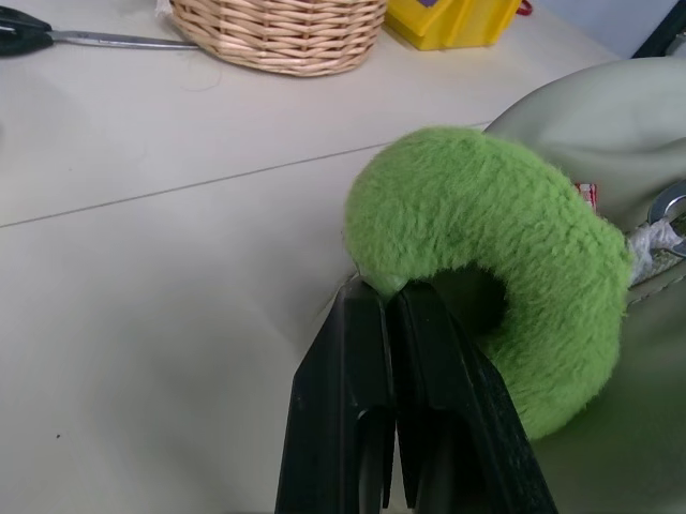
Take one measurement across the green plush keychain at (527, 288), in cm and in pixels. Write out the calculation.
Actual size ≈ 6.0 cm
Opposite edges: (385, 150), (612, 370)
Size in pixels = √((612 − 385)² + (370 − 150)²) = 316 px
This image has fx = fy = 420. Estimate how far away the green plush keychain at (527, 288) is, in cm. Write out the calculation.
Distance = focal length × actual size ÷ size in pixels = 420 × 6.0 ÷ 316 = 8.0 cm
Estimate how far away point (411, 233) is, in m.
0.08
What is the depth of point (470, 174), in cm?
7.5
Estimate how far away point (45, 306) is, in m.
0.18
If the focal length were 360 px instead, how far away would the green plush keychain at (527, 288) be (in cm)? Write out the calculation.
Distance = focal length × actual size ÷ size in pixels = 360 × 6.0 ÷ 316 = 6.8 cm
